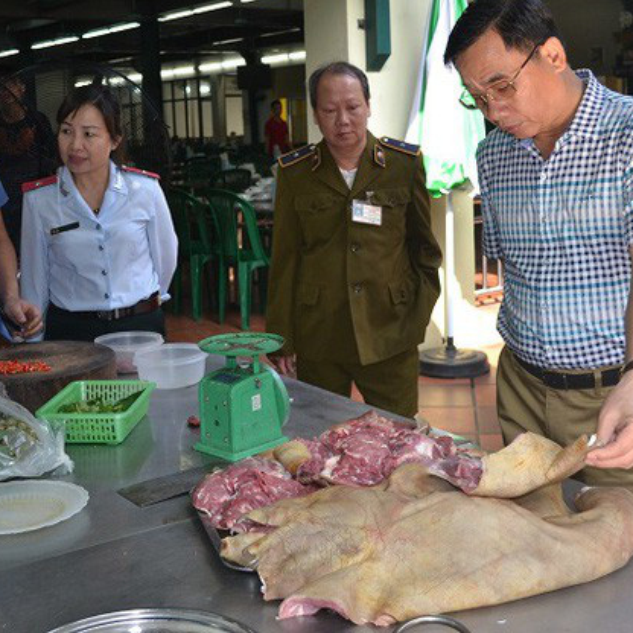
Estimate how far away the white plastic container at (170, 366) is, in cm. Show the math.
Edges: (134, 364), (206, 361)
Physical size ≈ 17.8 cm
Size in pixels = √((206 - 134)² + (364 - 361)²) = 72 px
Focal length ≈ 980 px
Distance = focal length · physical size / size in pixels = 980 · 17.8 / 72 = 242.3 cm
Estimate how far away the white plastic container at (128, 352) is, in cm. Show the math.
Edges: (94, 341), (164, 341)
Physical size ≈ 19.0 cm
Size in pixels = 164 - 94 = 70 px
Distance = focal length · physical size / size in pixels = 980 · 19.0 / 70 = 266.0 cm
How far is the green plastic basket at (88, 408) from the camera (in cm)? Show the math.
Edges: (36, 412), (147, 412)
Physical size ≈ 23.2 cm
Size in pixels = 147 - 36 = 111 px
Distance = focal length · physical size / size in pixels = 980 · 23.2 / 111 = 204.8 cm
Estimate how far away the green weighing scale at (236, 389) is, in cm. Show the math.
Edges: (241, 331), (240, 460)
Physical size ≈ 24.8 cm
Size in pixels = √((241 - 240)² + (460 - 331)²) = 129 px
Distance = focal length · physical size / size in pixels = 980 · 24.8 / 129 = 188.4 cm
